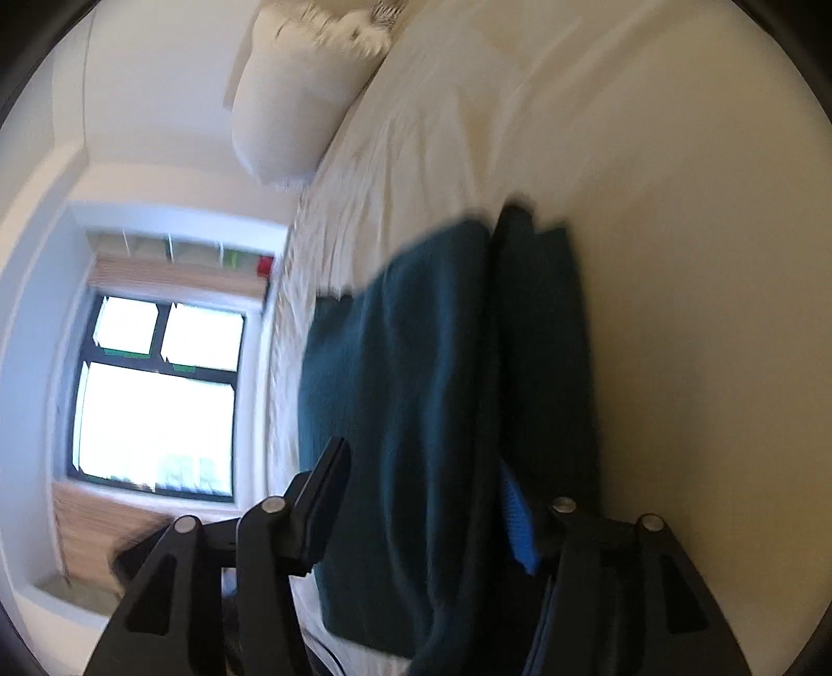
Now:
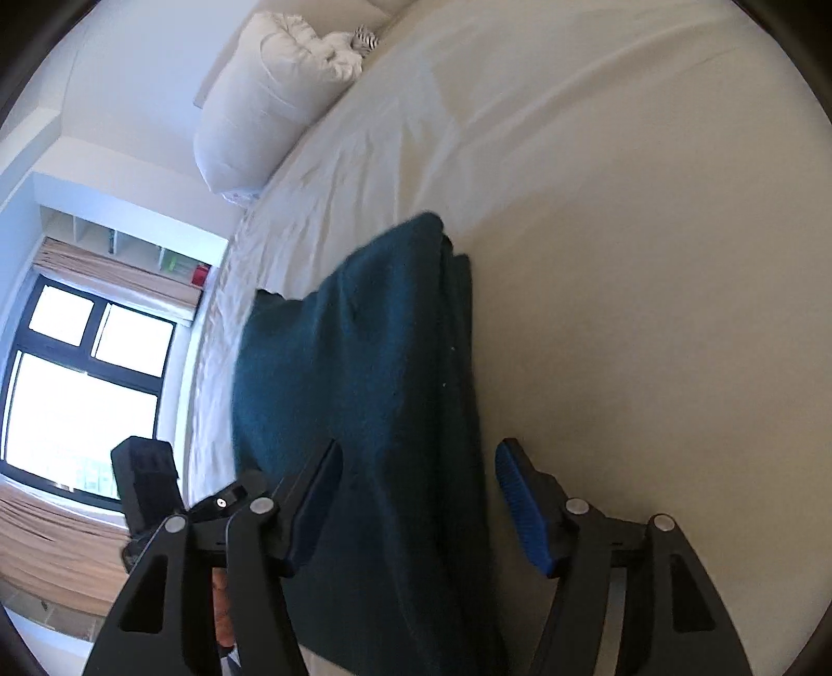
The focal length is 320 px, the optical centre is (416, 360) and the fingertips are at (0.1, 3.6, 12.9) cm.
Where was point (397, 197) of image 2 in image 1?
[467, 162]
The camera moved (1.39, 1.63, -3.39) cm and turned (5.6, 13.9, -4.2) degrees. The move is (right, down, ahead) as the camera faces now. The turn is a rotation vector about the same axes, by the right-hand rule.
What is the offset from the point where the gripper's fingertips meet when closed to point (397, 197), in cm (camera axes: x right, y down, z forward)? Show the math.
Match in image 1: (467, 162)
Lens distortion: too large to triangulate
Depth by eye: about 25.8 cm
Right of the camera: about -1.7 cm
Down from the camera: about -14.5 cm
From the fingertips = (right, down, depth) - fingertips = (-1.7, -14.5, 25.8) - (0.1, 3.6, 12.9) = (-1.8, -18.1, 12.9) cm
Between the fingers? no
